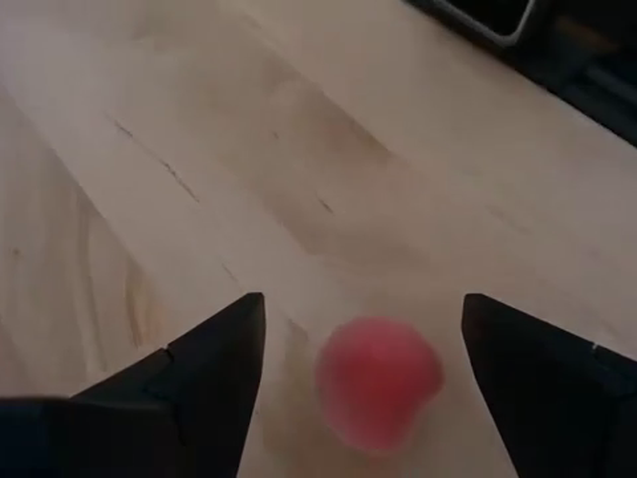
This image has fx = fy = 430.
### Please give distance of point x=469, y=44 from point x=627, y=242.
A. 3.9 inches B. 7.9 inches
A. 3.9 inches

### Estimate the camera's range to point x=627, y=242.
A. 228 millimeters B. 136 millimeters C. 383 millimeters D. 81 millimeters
B. 136 millimeters

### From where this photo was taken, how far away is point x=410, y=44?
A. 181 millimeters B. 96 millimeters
A. 181 millimeters

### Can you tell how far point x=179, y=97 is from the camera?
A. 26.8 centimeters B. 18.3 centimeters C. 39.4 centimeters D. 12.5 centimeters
B. 18.3 centimeters

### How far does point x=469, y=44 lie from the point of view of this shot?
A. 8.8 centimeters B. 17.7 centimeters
B. 17.7 centimeters

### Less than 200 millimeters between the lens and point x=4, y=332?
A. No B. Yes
B. Yes

